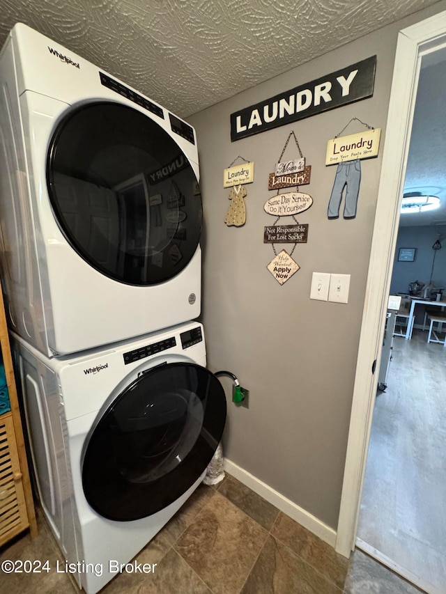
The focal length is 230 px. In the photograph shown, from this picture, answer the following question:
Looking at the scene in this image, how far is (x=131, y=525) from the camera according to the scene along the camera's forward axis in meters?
0.92

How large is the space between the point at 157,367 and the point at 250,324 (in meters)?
0.53

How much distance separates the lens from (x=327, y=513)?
3.58 ft

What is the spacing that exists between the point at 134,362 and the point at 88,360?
0.15 m

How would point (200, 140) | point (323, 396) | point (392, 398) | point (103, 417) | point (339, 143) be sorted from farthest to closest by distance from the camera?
1. point (392, 398)
2. point (200, 140)
3. point (323, 396)
4. point (339, 143)
5. point (103, 417)

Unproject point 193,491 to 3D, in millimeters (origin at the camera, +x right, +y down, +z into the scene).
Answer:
(-165, 1085, 1295)

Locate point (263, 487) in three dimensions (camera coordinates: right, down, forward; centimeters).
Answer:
(23, 106, 130)

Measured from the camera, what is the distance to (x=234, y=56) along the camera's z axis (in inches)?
34.9

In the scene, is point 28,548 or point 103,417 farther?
point 28,548

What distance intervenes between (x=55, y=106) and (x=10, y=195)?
0.32 metres

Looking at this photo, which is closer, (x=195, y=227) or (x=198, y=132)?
(x=195, y=227)

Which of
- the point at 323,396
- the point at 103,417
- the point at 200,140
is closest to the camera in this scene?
the point at 103,417

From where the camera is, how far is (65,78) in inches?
25.2

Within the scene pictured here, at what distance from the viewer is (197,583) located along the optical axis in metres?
0.95

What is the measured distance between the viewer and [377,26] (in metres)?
0.78

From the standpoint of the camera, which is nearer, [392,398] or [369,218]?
[369,218]

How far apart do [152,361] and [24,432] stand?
3.03 feet

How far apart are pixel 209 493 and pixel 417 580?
3.17 ft

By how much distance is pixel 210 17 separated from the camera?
2.42ft

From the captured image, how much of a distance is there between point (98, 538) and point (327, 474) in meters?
0.95

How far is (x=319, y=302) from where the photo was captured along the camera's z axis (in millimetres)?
1008

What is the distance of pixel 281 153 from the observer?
1019mm

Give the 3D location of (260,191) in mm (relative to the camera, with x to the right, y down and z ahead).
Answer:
(175, -499, 1096)
